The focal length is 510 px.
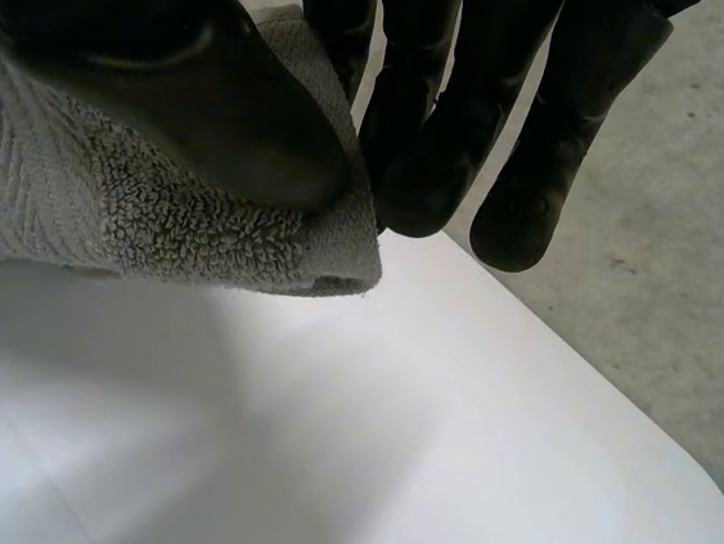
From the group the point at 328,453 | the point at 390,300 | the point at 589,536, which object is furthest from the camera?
the point at 390,300

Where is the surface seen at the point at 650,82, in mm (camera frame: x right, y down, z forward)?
(299, -196, 531)

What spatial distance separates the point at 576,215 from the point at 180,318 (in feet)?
1.58

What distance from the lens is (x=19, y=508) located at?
0.487ft

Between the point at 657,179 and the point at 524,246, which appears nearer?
the point at 524,246

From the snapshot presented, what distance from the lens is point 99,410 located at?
18.7cm

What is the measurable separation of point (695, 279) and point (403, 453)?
17.12 inches

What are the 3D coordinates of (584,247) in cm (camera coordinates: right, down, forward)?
(25.4, -2.8, 58.5)

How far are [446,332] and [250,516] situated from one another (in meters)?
0.26

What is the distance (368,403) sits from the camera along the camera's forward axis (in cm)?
28.5

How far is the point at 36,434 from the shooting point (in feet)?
0.55

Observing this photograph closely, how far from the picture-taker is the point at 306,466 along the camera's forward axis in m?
0.23

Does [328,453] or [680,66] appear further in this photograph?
[680,66]

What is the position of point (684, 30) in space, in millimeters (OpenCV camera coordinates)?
(322, -241, 510)

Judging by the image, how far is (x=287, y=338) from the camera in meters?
0.29

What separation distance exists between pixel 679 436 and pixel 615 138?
0.34m

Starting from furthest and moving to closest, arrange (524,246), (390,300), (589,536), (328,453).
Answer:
(390,300) > (589,536) > (328,453) > (524,246)

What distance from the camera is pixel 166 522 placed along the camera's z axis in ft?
0.56

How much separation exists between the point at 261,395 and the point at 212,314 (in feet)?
0.18

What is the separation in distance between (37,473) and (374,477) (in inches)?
5.69

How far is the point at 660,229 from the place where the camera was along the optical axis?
547 millimetres

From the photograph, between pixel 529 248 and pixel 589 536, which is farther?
pixel 589 536

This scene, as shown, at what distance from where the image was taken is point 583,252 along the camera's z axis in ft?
1.92
